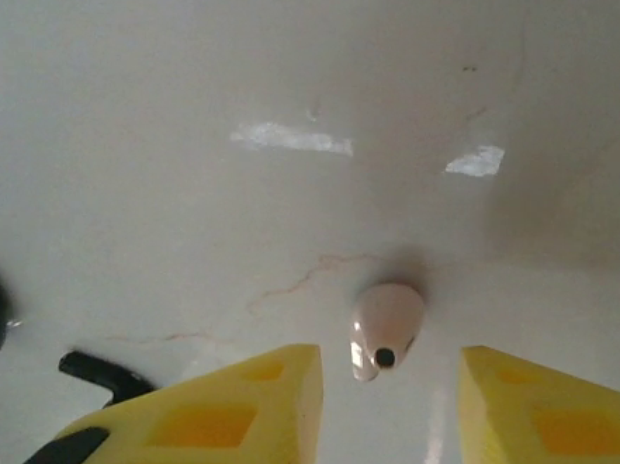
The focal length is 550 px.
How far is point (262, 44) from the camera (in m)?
0.091
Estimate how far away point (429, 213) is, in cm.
10.2
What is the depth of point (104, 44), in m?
0.099
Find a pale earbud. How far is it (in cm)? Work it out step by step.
Position in the image: (387, 328)
Endpoints: (388, 281), (388, 369)
Size in the image = 369 - 281 = 88 px
True size: about 1.8 cm
Distance from the camera = focal length * true size / size in the image = 550 * 1.8 / 88 = 11.2 cm
